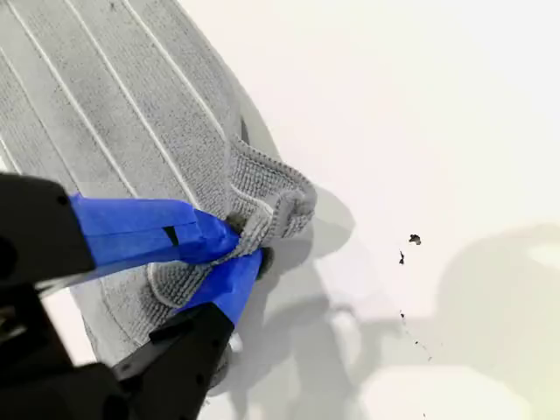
Q1. depth of the towel at (106, 115)
Give it in centimetres. A rough figure will do. Answer in JSON.
A1. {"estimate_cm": 17}

Q2. Need depth of pixel (490, 362) from the camera. Give it in centimetres. A rough figure will do. Answer in JSON.
A2. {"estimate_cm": 13}

Q3. What is the Euclidean distance between pixel (130, 103) and pixel (300, 342) (centimetres)? A rough figure will do. Answer in JSON.
A3. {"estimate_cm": 12}

